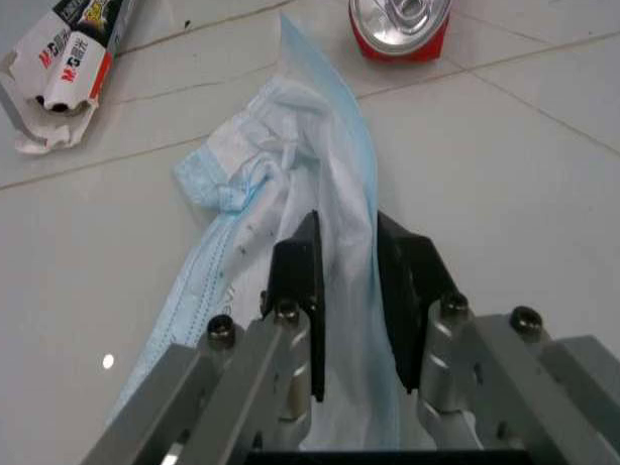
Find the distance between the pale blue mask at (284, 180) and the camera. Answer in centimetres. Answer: About 14.6 centimetres.
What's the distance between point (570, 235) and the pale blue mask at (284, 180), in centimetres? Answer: ~11.6 centimetres
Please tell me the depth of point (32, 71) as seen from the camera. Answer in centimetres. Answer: That's 18.3 centimetres.
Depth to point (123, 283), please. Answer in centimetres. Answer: Its depth is about 14.3 centimetres.
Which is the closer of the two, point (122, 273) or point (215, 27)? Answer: Point (122, 273) is nearer the lens.
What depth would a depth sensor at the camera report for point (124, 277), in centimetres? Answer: 14.4 centimetres, roughly.
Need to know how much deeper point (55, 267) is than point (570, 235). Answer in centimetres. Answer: Around 2.7 centimetres deeper.
